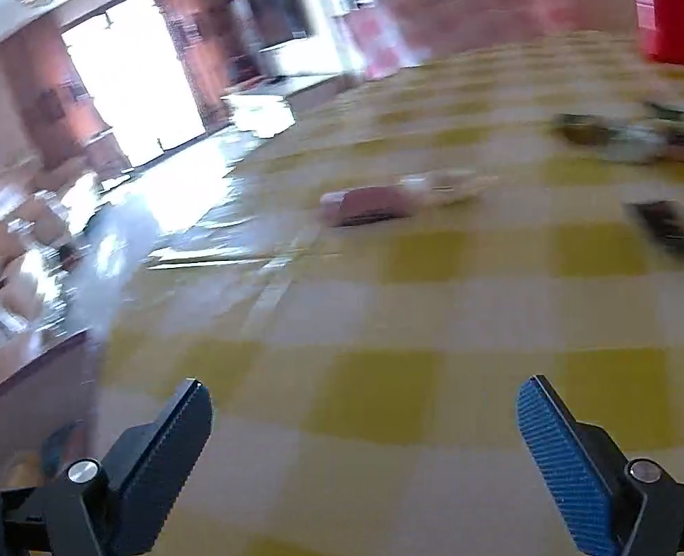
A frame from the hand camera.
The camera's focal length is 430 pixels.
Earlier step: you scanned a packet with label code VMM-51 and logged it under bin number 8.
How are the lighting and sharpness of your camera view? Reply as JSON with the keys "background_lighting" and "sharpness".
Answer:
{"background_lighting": "overexposed at the doorway", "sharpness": "blurry"}
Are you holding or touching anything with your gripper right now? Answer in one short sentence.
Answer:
No, my gripper is open and there is nothing between its fingers.
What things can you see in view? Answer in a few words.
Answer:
Checked tablecloth, small packets, red object, bright doorway
Find the depth of the point at (504, 5). Tell me briefly.
Answer:
Maybe 106.3 cm.
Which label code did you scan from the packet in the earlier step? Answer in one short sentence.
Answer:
The label code I scanned was VMM-51.
